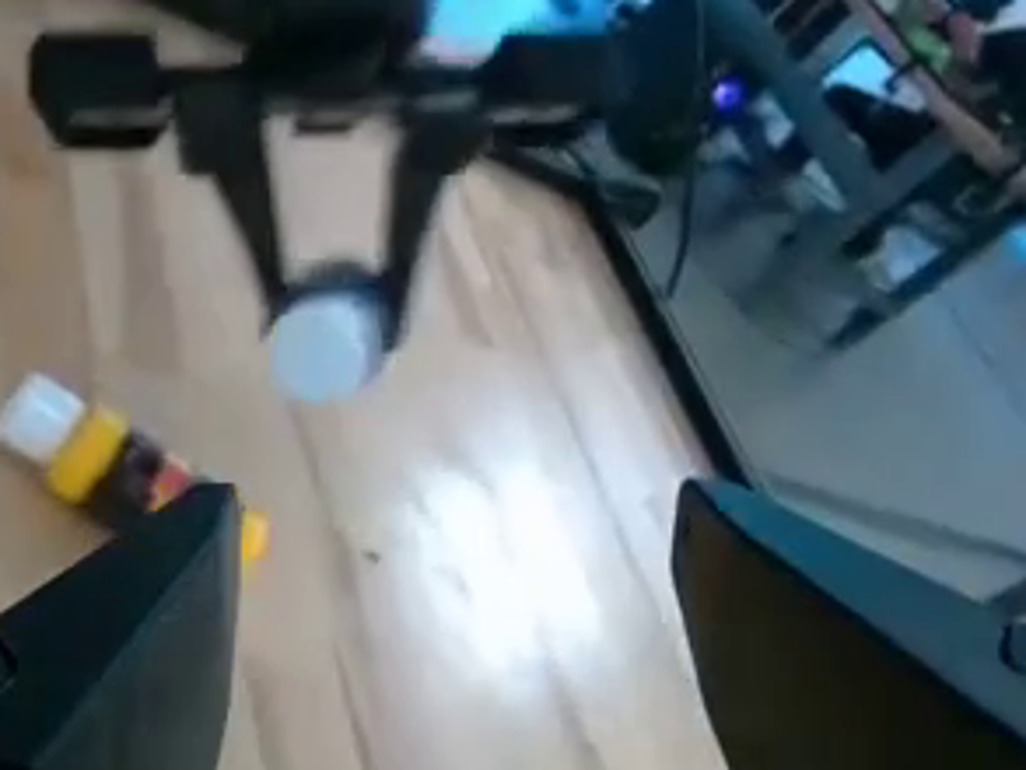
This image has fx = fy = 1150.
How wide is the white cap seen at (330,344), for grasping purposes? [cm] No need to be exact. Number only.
4
